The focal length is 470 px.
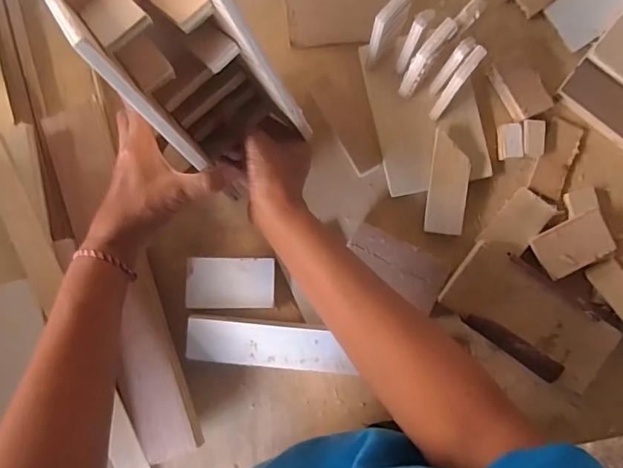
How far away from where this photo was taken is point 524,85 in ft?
1.41

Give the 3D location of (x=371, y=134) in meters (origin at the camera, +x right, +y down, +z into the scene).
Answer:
(0.058, -0.095, 0.449)

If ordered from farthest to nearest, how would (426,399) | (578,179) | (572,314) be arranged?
(578,179), (572,314), (426,399)

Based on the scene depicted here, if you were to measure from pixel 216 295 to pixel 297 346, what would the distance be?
0.09 meters

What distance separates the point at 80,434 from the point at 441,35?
36.7 cm

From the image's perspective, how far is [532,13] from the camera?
1.496 feet

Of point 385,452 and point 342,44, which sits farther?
point 342,44

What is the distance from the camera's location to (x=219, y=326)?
42.4cm

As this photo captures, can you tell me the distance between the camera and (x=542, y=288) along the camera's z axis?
40.5 centimetres

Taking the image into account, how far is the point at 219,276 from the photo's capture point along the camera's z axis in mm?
434

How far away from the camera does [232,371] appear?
0.44 meters

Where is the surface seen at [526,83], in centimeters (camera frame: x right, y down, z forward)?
(20.0, -14.0, 42.9)

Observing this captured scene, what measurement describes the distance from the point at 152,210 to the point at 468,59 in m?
0.26

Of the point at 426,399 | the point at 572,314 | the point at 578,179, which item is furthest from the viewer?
the point at 578,179

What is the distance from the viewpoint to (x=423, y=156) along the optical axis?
43.5 centimetres

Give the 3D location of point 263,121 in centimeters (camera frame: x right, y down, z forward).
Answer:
(-4.4, -10.4, 43.9)

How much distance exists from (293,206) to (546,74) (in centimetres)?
29.3

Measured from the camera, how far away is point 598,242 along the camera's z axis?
414mm

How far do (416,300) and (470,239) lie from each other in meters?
0.08

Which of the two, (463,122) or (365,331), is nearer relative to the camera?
(365,331)

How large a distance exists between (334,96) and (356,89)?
2.2 centimetres

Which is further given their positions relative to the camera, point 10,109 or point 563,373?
point 10,109

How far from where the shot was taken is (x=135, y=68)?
0.33 m
